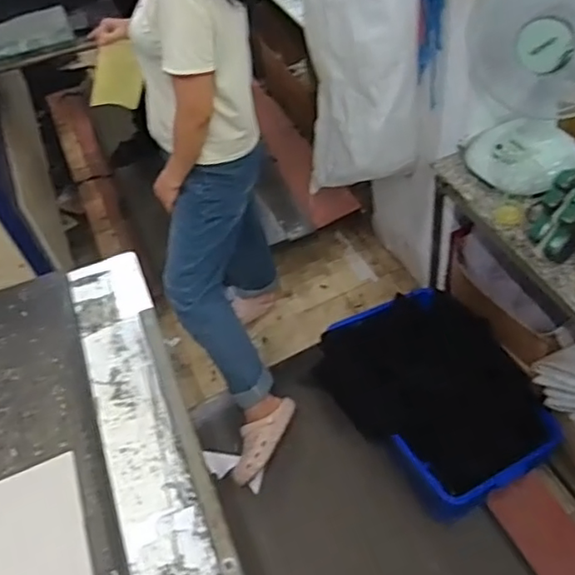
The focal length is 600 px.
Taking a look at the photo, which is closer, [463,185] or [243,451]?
[463,185]

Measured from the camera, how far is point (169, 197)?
152.3 cm

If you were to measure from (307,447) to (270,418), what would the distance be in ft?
0.403

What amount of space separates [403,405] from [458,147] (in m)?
0.707

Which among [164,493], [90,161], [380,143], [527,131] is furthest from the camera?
[90,161]

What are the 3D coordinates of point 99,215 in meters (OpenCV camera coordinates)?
(-0.775, -0.304, 2.535)

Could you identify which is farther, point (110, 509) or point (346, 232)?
point (346, 232)

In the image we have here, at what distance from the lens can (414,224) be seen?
2.010 metres

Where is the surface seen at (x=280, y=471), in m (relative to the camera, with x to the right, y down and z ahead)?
(-0.012, 0.467, 1.589)

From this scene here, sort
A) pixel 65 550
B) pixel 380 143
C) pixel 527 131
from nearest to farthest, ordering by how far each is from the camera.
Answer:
pixel 65 550 < pixel 527 131 < pixel 380 143

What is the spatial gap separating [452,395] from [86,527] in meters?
0.953

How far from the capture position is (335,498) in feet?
5.024

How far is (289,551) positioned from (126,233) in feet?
4.645

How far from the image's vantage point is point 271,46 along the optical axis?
258.3 cm

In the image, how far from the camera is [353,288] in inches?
85.70

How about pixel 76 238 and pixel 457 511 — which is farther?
pixel 76 238

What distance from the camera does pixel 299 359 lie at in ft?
5.954

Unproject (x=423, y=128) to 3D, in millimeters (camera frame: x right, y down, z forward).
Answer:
(399, -464, 1678)

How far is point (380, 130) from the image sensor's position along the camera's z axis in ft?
5.095

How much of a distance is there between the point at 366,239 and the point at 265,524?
1.252 meters

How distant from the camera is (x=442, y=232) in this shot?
1.796 meters

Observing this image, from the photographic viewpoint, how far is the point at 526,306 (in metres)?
1.664

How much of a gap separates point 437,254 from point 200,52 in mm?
987
